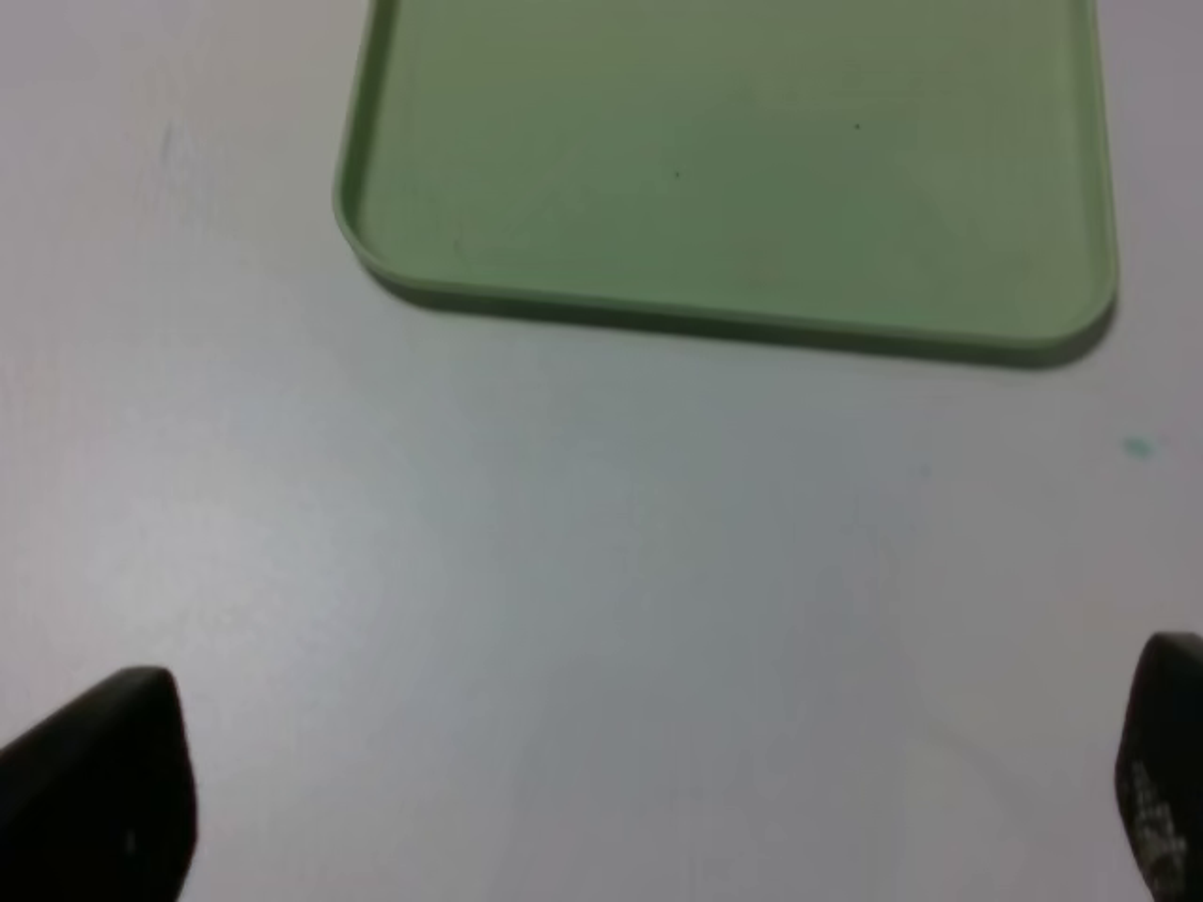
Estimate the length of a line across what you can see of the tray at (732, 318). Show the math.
Actual size ≈ 26.5 cm
Opposite edges: (339, 181), (1111, 181)
Size in pixels = 1111 − 339 = 772 px
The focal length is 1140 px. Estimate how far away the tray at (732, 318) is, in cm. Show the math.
Depth = focal length × actual size / size in pixels = 1140 × 26.5 / 772 = 39.1 cm
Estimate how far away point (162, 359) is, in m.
0.363
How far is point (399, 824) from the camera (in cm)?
31.9
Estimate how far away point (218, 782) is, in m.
0.320
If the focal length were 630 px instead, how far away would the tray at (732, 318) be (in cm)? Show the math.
Depth = focal length × actual size / size in pixels = 630 × 26.5 / 772 = 21.6 cm
